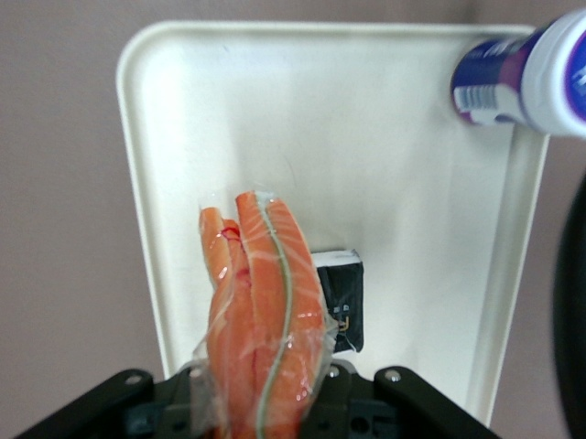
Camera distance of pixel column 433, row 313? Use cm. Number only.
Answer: 27.4
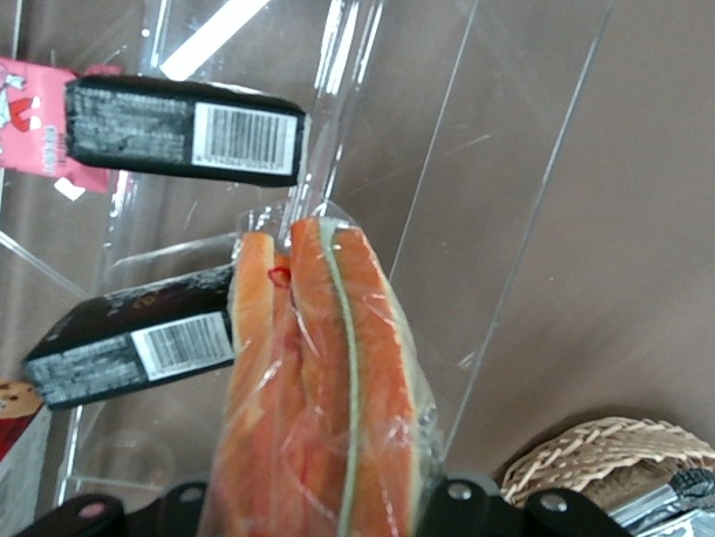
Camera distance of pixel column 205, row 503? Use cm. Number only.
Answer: 10.5
